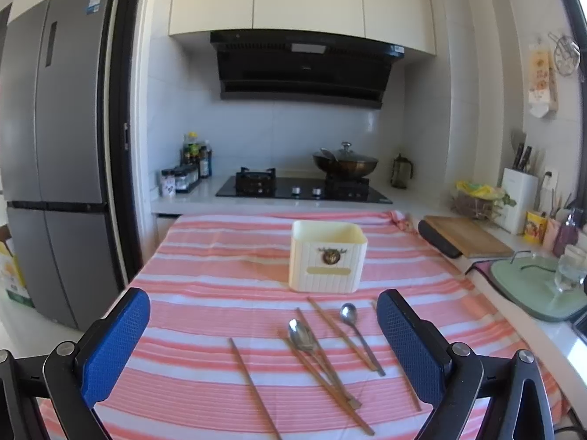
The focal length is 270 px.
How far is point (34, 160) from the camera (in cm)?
92.3
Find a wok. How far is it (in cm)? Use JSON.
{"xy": [343, 163], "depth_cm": 111.0}
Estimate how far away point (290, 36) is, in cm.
98.3
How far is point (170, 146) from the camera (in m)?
1.196
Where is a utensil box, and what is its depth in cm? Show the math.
Position in the image: (328, 252)
Edges: (290, 255), (364, 258)
Apparent span = √((364 - 290)² + (258 - 255)²) = 74 px
Actual span ≈ 15.8 cm
Depth = focal length · actual span / apparent span = 270 · 15.8 / 74 = 57.6 cm
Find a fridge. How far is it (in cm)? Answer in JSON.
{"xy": [53, 64], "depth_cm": 78.7}
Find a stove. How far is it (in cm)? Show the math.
Position in the image: (248, 183)
Edges: (226, 181), (372, 188)
Apparent span = √((372 - 226)² + (188 - 181)²) = 146 px
Actual span ≈ 70.9 cm
Depth = focal length · actual span / apparent span = 270 · 70.9 / 146 = 131.1 cm
